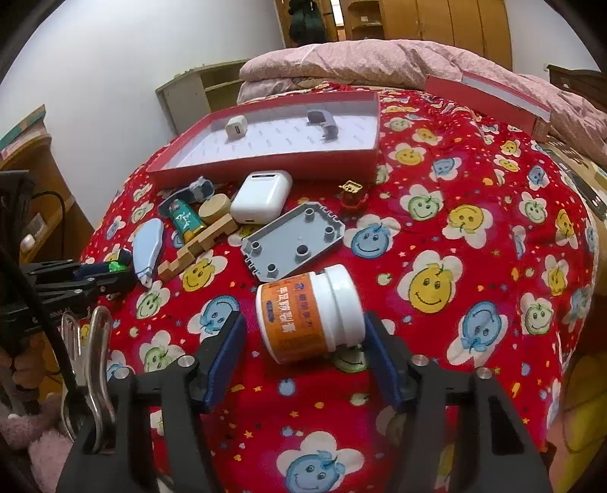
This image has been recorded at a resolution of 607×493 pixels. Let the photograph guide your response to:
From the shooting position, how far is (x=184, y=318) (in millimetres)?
141

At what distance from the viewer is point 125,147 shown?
101.6 cm

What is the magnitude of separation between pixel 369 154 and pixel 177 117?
5.565 ft

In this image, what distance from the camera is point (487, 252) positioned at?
11.1 cm

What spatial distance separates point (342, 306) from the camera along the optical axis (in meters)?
0.09

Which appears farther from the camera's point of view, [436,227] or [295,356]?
[436,227]

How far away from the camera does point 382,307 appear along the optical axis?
122mm

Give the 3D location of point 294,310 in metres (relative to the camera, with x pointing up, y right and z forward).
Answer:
(-0.023, -0.004, 0.095)

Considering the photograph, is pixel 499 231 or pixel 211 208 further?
pixel 211 208

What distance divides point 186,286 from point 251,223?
0.227 feet

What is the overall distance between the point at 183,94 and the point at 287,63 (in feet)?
2.98

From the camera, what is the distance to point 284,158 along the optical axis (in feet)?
0.59

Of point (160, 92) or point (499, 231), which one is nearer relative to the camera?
point (499, 231)

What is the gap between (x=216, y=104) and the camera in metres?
1.29

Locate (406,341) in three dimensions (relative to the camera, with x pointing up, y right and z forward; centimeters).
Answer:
(-4.4, 5.2, 10.5)

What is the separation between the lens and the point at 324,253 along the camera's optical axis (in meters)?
0.15

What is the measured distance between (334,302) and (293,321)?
1.9 centimetres

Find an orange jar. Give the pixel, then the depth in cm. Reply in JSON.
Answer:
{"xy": [307, 315], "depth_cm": 9.4}
